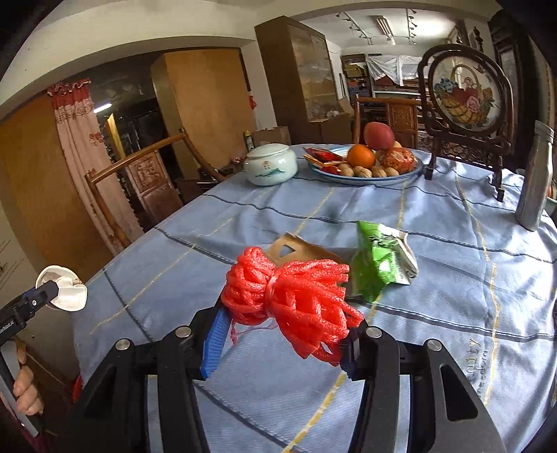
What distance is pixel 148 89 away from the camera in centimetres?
226.5

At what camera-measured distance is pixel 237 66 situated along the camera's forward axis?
1.934 metres

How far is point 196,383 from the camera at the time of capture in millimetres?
164

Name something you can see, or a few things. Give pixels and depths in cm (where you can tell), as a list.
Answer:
- white lidded jar (270, 166): 47.9 cm
- crumpled green carton (379, 265): 18.3 cm
- metal bottle (534, 174)
- framed embroidered screen (465, 94)
- fruit plate (369, 164): 45.1 cm

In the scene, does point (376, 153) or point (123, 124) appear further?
point (123, 124)

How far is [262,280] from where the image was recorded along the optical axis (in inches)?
3.67

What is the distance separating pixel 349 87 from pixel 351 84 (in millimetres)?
95

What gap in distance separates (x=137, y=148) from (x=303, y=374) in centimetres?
409.6

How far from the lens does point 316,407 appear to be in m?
0.132

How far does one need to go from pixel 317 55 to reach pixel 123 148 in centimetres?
338.7

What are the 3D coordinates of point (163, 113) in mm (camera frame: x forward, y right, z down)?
(1680, -1196, -1269)

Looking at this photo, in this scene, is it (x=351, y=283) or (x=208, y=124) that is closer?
(x=351, y=283)

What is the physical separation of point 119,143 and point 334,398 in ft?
13.354

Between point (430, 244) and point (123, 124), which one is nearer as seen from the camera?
point (430, 244)

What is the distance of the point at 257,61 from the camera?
1.891 meters

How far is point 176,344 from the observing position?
2.54 inches

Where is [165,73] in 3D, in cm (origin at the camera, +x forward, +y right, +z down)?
(134.4, -107.5, -152.9)

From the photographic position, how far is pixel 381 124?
16.42 inches
